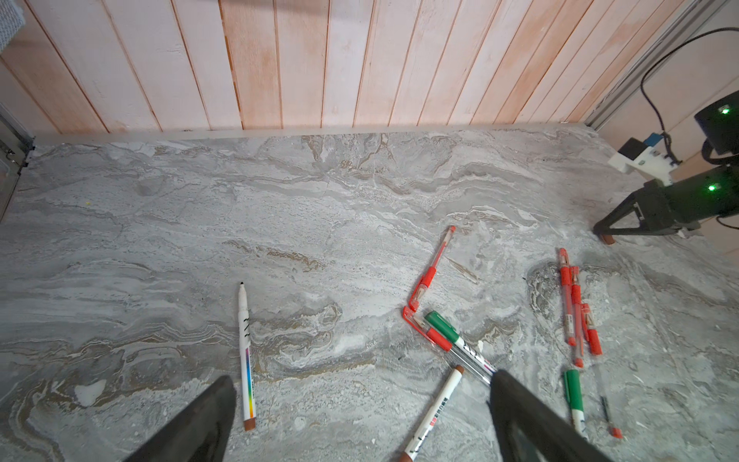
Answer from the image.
side-to-side offset of the white marker from fingertips
a. 113 mm right
b. 113 mm left
Answer: b. 113 mm left
How far is the red pens beyond where the jaws currently end, along the gripper axis?
a. 218 mm
b. 925 mm
c. 449 mm
Answer: a. 218 mm
Work out how far the white marker is from the camera's viewpoint.
a. 447 mm
b. 146 mm
c. 255 mm
d. 83 mm
Answer: c. 255 mm
Give the lateral move that would center the gripper on the red pens.
a. 291 mm right
b. 291 mm left
Answer: a. 291 mm right
